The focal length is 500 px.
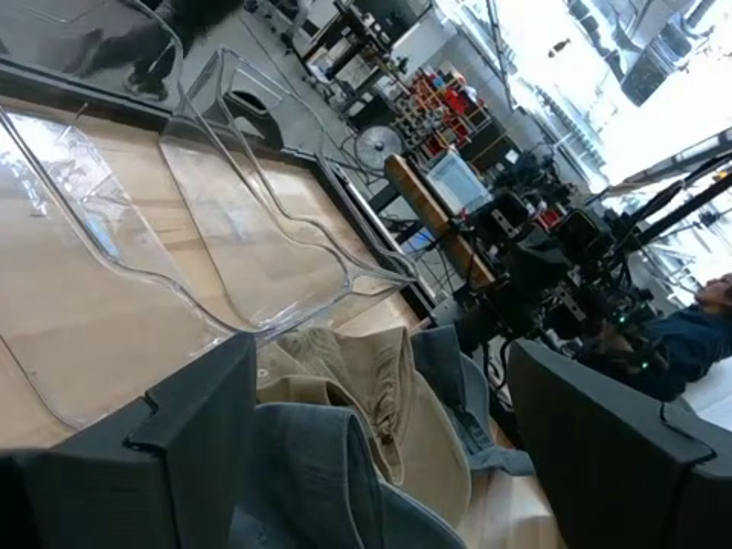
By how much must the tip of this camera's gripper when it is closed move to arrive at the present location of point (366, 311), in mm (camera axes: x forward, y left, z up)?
(522, 7, -28)

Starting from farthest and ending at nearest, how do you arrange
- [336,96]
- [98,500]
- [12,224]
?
1. [336,96]
2. [12,224]
3. [98,500]

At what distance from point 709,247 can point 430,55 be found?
9.735 ft

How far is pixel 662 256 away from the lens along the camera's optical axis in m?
4.04

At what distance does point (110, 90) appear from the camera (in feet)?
1.36

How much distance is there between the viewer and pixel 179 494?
0.07 m

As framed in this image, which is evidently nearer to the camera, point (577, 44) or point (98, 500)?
point (98, 500)

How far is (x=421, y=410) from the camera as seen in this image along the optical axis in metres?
0.47

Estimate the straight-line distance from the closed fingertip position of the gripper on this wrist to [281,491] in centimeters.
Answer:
18.6

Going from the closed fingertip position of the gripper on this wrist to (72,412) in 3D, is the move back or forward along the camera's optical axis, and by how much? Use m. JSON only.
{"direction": "forward", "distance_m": 0.129}

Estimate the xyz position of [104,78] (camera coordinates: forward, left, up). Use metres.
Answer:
(0.416, 0.224, 0.168)

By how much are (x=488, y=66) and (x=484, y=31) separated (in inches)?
12.14

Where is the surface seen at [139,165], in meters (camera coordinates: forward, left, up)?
(0.424, 0.197, 0.095)

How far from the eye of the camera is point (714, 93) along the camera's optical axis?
357.6 centimetres

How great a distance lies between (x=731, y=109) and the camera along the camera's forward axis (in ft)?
11.47

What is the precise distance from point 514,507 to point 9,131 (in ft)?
2.09

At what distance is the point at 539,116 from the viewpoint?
456.3 cm

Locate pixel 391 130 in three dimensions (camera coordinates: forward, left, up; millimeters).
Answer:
(4702, -236, 1366)

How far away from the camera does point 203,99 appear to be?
543 millimetres

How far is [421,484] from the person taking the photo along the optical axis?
1.436 feet

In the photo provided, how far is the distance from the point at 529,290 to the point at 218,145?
397 mm

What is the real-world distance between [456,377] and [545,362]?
0.54 meters

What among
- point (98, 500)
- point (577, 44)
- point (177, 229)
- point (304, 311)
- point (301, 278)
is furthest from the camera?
point (577, 44)

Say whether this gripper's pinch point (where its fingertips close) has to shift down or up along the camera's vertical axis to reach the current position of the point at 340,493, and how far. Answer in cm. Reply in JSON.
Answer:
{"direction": "down", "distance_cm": 9.0}

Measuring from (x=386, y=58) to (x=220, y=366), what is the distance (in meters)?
5.12

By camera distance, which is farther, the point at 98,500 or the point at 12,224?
the point at 12,224

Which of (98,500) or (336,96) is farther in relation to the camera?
(336,96)
